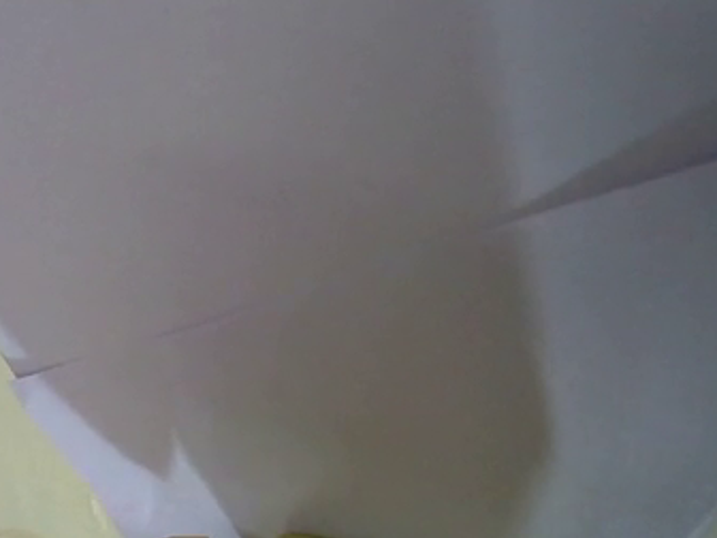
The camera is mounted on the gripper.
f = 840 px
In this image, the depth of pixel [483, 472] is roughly 0.073 metres.
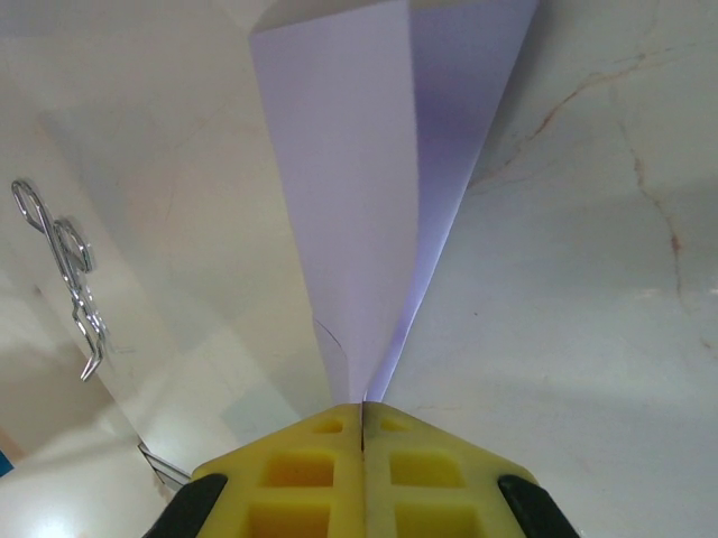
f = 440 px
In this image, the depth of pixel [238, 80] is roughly 0.140 metres.
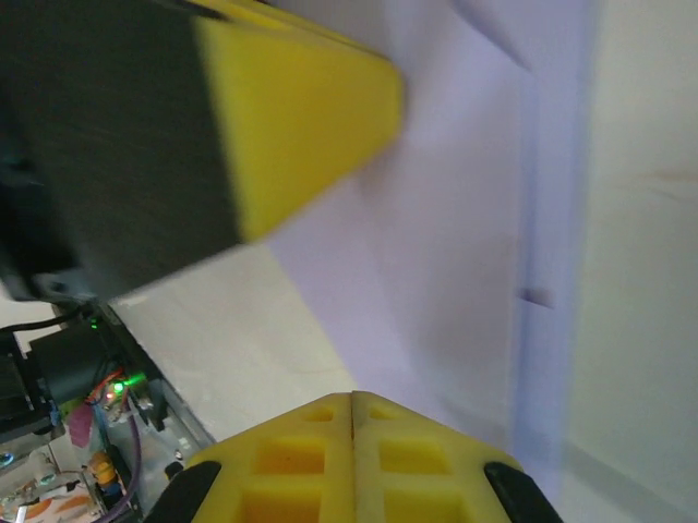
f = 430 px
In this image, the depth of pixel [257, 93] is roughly 0.062 metres.
